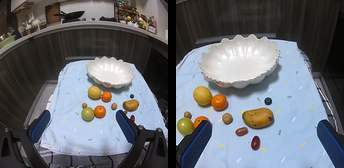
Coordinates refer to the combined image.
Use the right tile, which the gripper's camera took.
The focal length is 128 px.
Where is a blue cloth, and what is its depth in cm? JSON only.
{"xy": [283, 164], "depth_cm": 23.5}
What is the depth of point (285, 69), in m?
0.453
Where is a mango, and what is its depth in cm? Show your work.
Pixel: (258, 117)
Edges: (243, 121), (273, 115)
Apparent size = sqrt((273 - 243)**2 + (121 - 115)**2) = 31 px
Actual size ~ 7.3 cm
Distance = focal length * actual size / apparent size = 128 * 7.3 / 31 = 30.1 cm
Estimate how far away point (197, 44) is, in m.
0.826
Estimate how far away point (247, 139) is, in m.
0.283
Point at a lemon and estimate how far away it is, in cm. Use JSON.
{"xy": [202, 95], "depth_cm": 32.7}
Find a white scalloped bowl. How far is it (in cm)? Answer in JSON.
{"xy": [239, 64], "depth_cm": 47.9}
